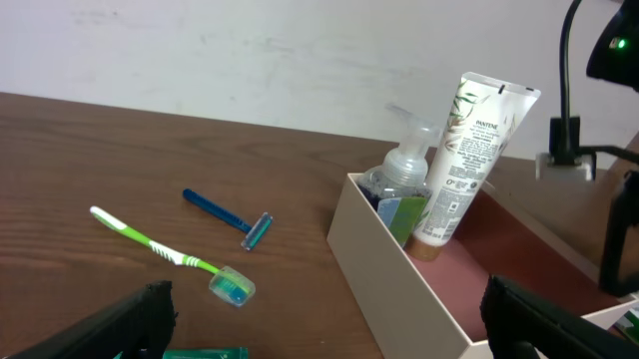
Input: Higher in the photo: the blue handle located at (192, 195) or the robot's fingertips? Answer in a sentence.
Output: The blue handle located at (192, 195) is higher in the photo.
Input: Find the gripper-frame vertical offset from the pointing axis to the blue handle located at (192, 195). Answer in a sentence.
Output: It's 111 mm down in the gripper's frame.
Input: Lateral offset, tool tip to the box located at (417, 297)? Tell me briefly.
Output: 69 mm to the right, more or less.
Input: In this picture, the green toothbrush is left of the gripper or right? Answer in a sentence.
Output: For the green toothbrush, it's left.
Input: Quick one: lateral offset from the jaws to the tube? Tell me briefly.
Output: Maybe 158 mm to the right.
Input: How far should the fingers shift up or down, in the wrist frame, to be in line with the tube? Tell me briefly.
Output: Approximately 6 mm up.
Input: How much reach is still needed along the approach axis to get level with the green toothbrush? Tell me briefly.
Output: Around 146 mm forward.
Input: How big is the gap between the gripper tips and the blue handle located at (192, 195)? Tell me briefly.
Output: Close to 324 mm.
